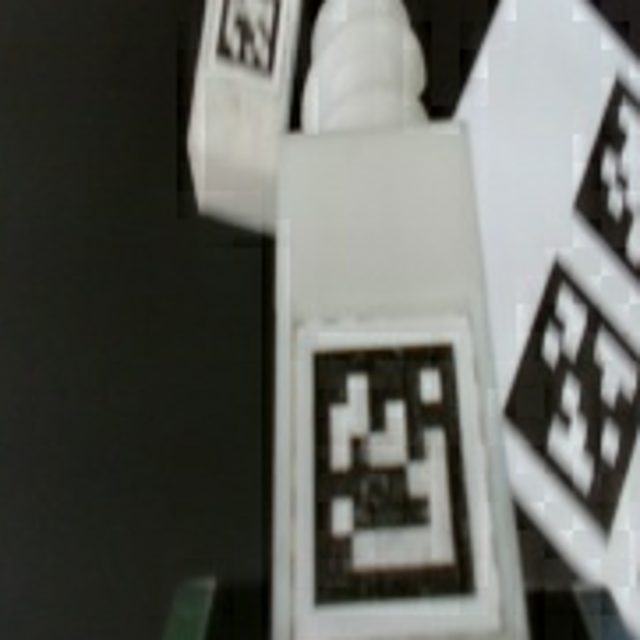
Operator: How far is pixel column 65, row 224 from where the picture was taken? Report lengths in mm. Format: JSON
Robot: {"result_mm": 210}
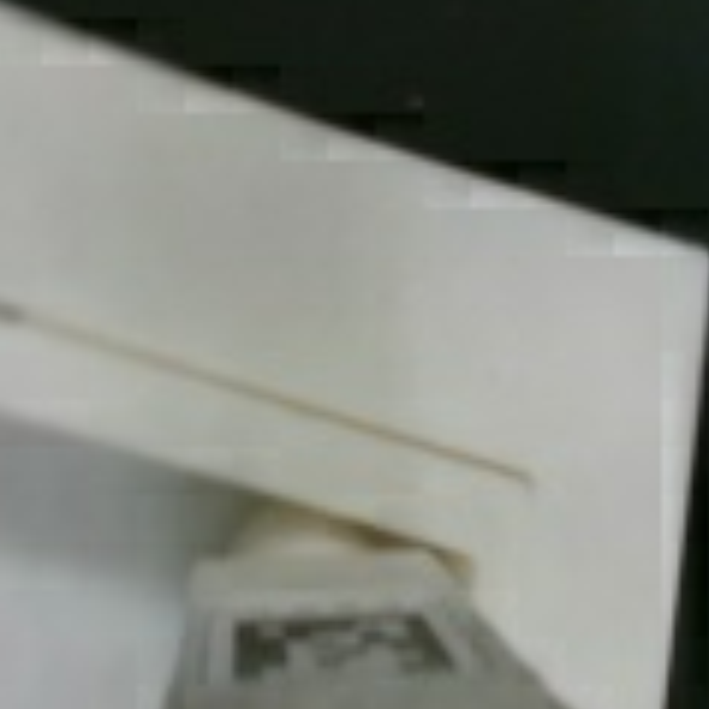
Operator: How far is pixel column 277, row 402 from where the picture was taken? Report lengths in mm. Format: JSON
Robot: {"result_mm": 124}
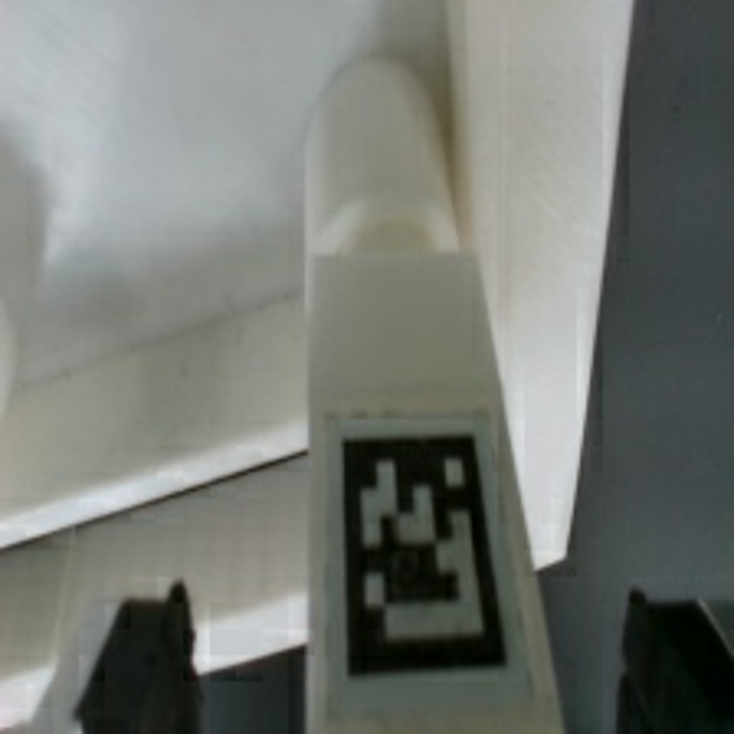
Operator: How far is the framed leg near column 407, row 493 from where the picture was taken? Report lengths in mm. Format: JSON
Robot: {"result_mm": 76}
